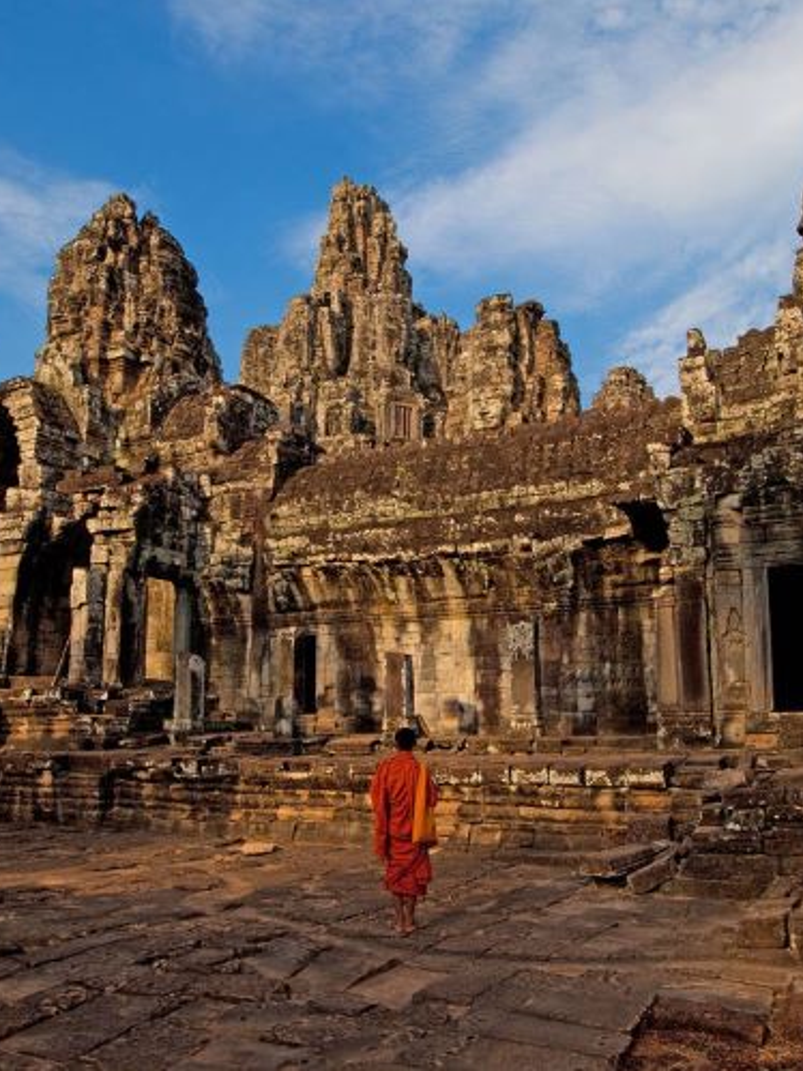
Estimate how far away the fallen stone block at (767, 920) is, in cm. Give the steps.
Edge pixels: (733, 930), (790, 930)
Actual size ≈ 28.5 cm
Size in pixels = 790 − 733 = 57 px
Focal length ≈ 1000 px
Distance from the camera = focal length × actual size / size in pixels = 1000 × 28.5 / 57 = 500.0 cm
